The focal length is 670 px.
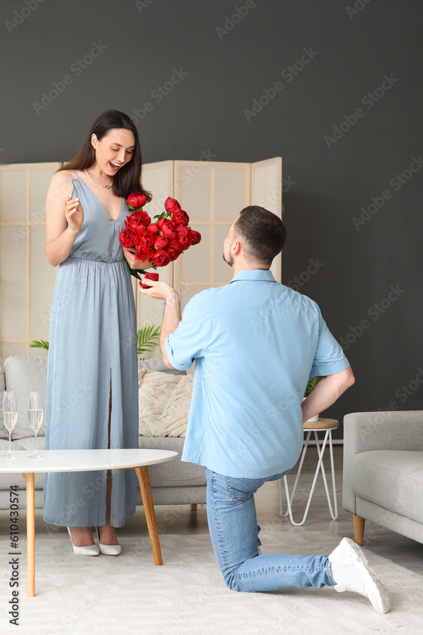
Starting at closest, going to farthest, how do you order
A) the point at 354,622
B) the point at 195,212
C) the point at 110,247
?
the point at 354,622
the point at 110,247
the point at 195,212

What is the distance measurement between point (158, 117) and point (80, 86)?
73 cm

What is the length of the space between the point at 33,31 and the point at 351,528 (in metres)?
4.93

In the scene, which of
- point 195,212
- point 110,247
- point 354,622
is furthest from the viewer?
point 195,212

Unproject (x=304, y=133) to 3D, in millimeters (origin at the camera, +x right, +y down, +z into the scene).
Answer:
(859, -1708, 6207)

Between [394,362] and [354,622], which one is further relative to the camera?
[394,362]

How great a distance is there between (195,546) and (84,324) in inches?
44.9

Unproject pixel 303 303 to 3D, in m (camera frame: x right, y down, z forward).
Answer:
(0.31, -0.05, 2.28)

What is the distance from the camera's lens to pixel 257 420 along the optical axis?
217cm

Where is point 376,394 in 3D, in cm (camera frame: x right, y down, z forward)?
(154, 72, 626)

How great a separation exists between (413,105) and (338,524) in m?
4.42

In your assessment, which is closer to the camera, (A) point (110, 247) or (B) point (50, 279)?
(A) point (110, 247)

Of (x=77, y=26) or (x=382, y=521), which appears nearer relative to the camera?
(x=382, y=521)

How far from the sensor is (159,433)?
3.49m

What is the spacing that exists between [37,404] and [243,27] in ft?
15.9

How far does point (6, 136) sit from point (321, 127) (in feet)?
9.35

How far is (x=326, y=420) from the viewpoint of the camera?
3.67 meters

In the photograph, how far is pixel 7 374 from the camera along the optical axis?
3691mm

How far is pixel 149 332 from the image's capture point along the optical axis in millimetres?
5441

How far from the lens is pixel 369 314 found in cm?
627

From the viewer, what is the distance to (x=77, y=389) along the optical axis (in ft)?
9.07

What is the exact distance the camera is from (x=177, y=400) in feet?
12.0

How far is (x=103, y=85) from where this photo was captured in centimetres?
598
